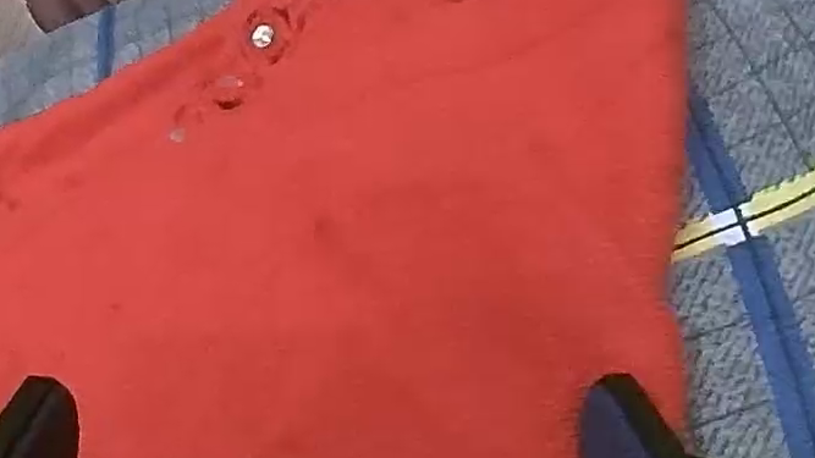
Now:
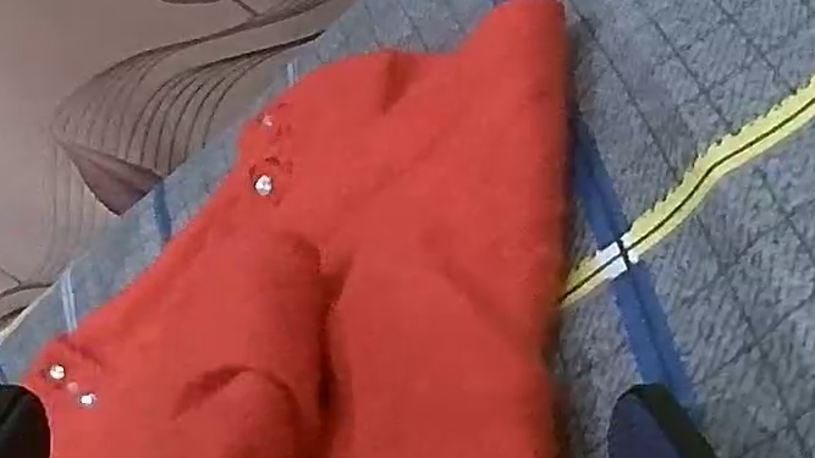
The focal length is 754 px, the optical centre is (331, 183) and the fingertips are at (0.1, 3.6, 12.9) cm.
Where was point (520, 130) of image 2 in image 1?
[654, 66]
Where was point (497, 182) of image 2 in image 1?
[625, 112]
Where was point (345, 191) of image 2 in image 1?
[386, 69]
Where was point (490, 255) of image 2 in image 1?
[611, 186]
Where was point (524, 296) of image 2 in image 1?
[652, 240]
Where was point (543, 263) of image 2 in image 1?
[667, 211]
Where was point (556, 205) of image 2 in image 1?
[682, 153]
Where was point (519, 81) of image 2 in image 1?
[656, 16]
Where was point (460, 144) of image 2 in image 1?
[567, 59]
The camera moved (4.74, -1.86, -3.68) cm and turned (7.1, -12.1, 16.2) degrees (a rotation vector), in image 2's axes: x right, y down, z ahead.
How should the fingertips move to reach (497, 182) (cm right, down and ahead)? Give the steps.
Match in image 1: (625, 112)
Lens distortion: large, but it has little effect on this depth
With the camera's turn undone = (625, 112) rotated by (-7.1, 12.1, -16.2) degrees = (798, 91)
Shift in x = 798 - 497 = 301 px
Pixels from centre = 798 - 331 = 467 px
Depth = (focal length × move right - pixels from centre × move ahead) / shift = (754 × 4.74 - 467 × (-3.68)) / 301 = (3573.96 - (-1718.56)) / 301 = 5292.52 / 301 = 17.6 cm
Right of the camera = (x - centre x) × depth / focal length = (497 - 331) × 17.6 / 754 = 3.9 cm
Down from the camera = (y - centre y) × depth / focal length = (182 - 183) × 17.6 / 754 = 0.0 cm
From the fingertips = (right, down, depth) - fingertips = (3.9, 0.0, 17.6) - (0.1, 3.6, 12.9) = (3.8, -3.6, 4.7) cm
Between the fingers? no
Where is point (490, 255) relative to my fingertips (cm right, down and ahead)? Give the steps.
Match in image 1: (611, 186)
Lens distortion: small
With the camera's turn undone = (611, 186) rotated by (-7.1, 12.1, -16.2) degrees = (811, 173)
Shift in x = 811 - 490 = 321 px
Pixels from centre = 811 - 331 = 480 px
Depth = (focal length × move right - pixels from centre × move ahead) / shift = (754 × 4.74 - 480 × (-3.68)) / 321 = (3573.96 - (-1766.4)) / 321 = 5340.36 / 321 = 16.6 cm
Right of the camera = (x - centre x) × depth / focal length = (490 - 331) × 16.6 / 754 = 3.5 cm
Down from the camera = (y - centre y) × depth / focal length = (255 - 183) × 16.6 / 754 = 1.6 cm
From the fingertips = (right, down, depth) - fingertips = (3.5, 1.6, 16.6) - (0.1, 3.6, 12.9) = (3.4, -2.0, 3.7) cm
Between the fingers? no
